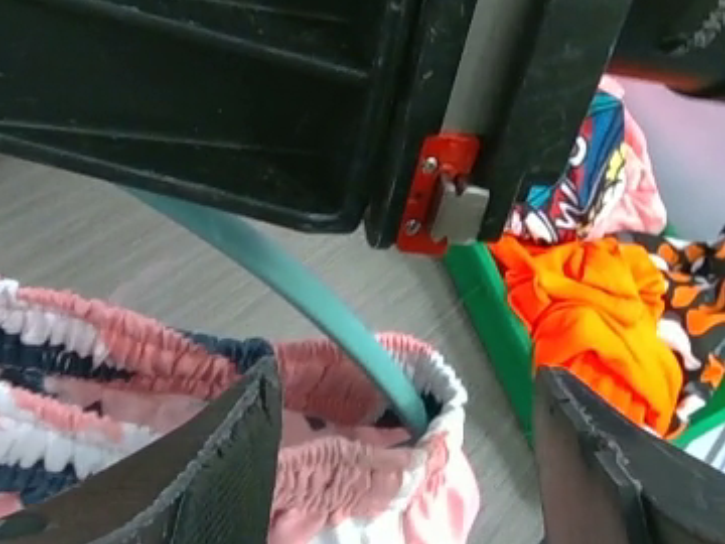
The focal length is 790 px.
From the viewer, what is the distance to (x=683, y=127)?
74.5 centimetres

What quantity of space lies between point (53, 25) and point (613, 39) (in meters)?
0.072

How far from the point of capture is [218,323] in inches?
22.80

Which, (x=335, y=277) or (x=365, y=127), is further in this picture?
(x=335, y=277)

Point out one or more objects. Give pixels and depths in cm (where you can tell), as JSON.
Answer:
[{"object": "orange garment", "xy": [613, 299], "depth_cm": 61.2}, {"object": "teal bar", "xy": [311, 299]}]

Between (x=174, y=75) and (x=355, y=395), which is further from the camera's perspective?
(x=355, y=395)

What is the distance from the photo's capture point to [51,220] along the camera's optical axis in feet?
1.845

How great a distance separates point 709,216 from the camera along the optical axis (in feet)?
2.527

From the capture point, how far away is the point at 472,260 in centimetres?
65.1

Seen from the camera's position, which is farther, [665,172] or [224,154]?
[665,172]

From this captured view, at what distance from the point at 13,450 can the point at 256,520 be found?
64 millimetres

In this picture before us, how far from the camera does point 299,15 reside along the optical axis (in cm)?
10.9

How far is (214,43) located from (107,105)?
2.0 centimetres

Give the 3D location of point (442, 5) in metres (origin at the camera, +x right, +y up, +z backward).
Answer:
(0.010, 0.032, -0.093)

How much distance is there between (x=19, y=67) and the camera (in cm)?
11.0

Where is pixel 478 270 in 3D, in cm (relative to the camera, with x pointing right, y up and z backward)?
(9.6, 0.1, -64.5)

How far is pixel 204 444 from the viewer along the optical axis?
103mm
